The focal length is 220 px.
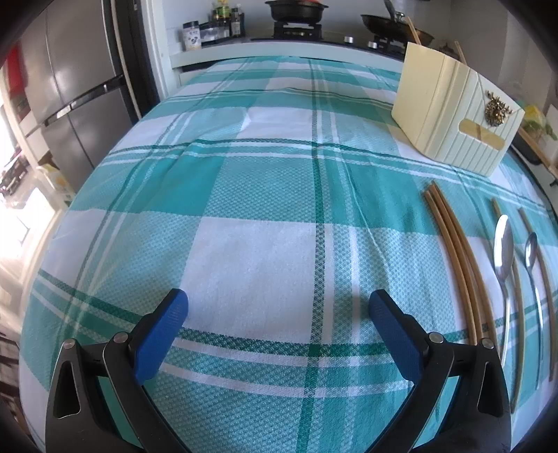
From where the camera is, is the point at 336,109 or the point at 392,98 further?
the point at 392,98

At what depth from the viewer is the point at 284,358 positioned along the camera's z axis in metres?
0.092

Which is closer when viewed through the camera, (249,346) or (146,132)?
(249,346)

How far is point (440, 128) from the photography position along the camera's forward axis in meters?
0.160

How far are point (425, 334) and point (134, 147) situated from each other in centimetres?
30.6

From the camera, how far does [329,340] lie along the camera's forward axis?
9.6cm

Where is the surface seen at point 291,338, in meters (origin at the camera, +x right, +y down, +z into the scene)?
(0.007, 0.054, 0.098)

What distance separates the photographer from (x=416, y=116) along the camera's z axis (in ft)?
0.621

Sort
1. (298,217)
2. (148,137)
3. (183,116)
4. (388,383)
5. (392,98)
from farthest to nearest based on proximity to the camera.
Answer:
(392,98) → (183,116) → (148,137) → (298,217) → (388,383)

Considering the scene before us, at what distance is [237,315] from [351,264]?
2.79 inches

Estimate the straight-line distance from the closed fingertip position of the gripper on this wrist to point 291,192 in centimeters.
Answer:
6.8

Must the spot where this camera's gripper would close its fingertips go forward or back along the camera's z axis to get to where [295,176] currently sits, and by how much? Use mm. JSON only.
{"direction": "forward", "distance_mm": 34}

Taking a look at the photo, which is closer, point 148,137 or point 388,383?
point 388,383

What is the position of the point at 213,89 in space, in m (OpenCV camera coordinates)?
(-0.113, -0.249, 0.309)

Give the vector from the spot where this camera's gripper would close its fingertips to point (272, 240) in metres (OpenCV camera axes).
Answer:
(-0.003, -0.029, 0.001)

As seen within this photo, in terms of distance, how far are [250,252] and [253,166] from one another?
8.2cm

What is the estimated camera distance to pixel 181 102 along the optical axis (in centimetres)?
28.0

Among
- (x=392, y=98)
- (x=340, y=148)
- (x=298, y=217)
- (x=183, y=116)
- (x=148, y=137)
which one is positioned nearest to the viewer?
(x=298, y=217)

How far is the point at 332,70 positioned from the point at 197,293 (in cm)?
53.3

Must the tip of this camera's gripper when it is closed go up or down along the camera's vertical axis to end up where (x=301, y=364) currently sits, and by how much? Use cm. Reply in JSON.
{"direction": "down", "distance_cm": 3.0}

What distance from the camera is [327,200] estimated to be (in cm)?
15.0

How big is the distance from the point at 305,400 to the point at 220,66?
2.133 ft

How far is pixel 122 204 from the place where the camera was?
5.95 inches

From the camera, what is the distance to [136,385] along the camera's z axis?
0.040 m

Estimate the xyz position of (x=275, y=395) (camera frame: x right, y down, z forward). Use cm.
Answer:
(-0.1, 7.8, 8.0)

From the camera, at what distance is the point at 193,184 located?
0.529 feet

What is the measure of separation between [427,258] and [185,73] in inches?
30.79
